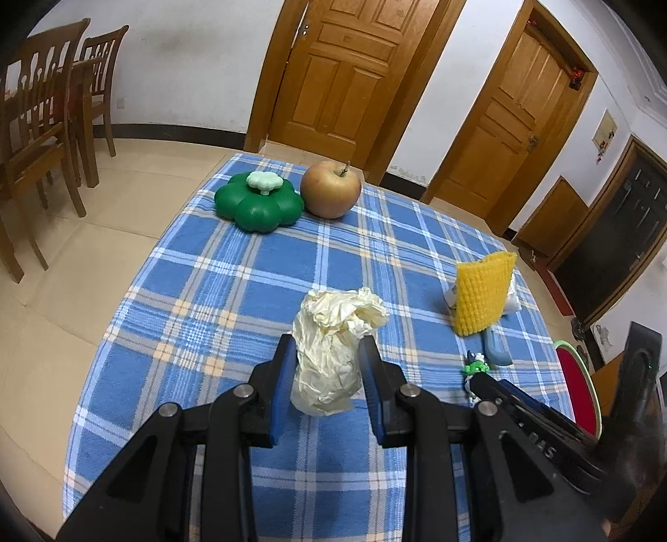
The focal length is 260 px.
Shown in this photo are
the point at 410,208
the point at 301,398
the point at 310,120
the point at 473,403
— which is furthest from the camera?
the point at 310,120

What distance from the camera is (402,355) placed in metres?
0.20

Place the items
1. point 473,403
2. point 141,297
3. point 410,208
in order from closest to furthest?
point 141,297 → point 473,403 → point 410,208

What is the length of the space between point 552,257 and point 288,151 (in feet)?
9.60

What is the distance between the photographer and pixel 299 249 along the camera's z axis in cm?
25.0

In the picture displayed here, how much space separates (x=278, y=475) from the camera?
113 millimetres

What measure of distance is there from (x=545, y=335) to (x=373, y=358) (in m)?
0.39

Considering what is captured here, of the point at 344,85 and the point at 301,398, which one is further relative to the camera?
the point at 344,85

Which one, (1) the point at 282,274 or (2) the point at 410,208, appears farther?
(2) the point at 410,208

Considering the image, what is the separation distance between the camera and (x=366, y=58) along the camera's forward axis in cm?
128.3

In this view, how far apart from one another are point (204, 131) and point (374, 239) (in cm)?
172.3

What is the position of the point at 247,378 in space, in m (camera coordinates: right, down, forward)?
(-0.056, 0.070, 0.151)

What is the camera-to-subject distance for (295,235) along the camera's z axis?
263 millimetres

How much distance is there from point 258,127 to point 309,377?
70.92 inches

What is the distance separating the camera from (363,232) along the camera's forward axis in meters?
0.31

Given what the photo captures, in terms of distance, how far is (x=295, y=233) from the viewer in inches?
10.39

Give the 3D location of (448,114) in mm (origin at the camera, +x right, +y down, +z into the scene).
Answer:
(757, -1032, 1350)

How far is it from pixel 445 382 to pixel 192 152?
1810 mm

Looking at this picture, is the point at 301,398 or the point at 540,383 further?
the point at 540,383

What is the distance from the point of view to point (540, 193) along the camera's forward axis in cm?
170.1

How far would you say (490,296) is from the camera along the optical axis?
0.742 ft

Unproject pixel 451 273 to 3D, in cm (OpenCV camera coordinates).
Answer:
(15.5, 0.3, 31.3)

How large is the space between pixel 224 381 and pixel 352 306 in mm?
97
